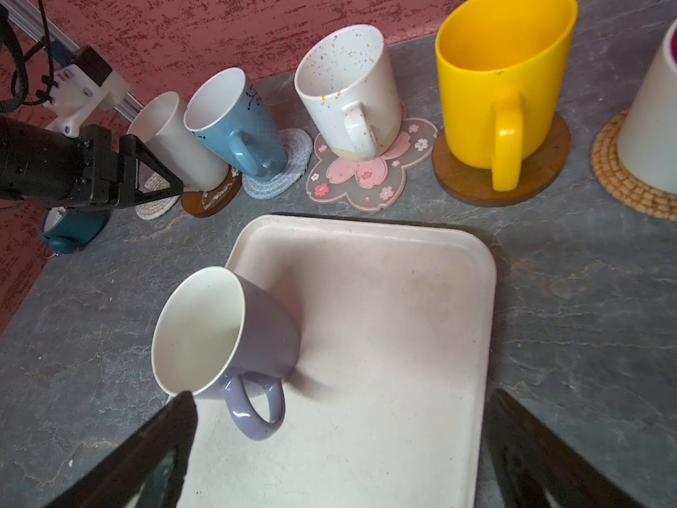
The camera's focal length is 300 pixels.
As the camera sees it, on which side, left or right, is the lavender mug @ (228, 320) free to be touched without a sideways swipe also catching the yellow mug @ (503, 41)?
A. left
B. right
A.
Panning which way, right or left, would carry the yellow mug @ (503, 41) out of view before it ever reaches the centre?
A. left
B. right
A.
To open up the sideways distance to the lavender mug @ (228, 320), should the arm shift right or left as seen by the wrist camera?
A. left
B. right
B.
